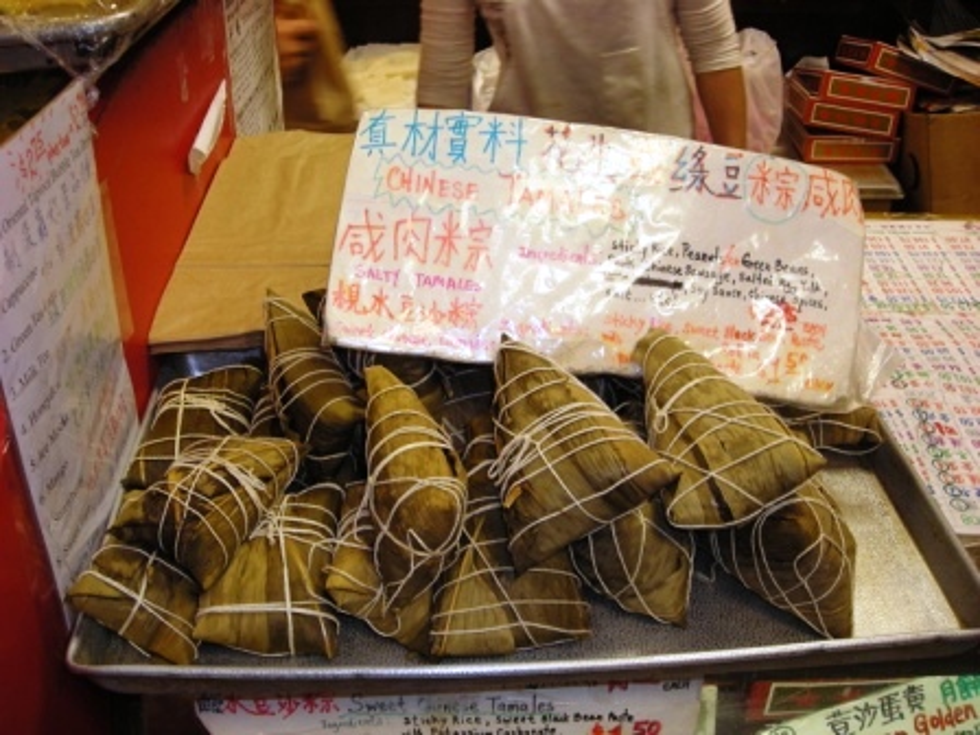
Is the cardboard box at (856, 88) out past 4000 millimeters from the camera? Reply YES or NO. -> NO.
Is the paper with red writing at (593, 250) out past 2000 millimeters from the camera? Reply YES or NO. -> NO.
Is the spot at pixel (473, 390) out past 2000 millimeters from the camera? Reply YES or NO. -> NO.
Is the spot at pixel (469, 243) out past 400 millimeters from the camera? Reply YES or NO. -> YES.
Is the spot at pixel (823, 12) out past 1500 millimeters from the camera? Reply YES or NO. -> YES.
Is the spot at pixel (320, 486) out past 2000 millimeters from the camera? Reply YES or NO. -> NO.
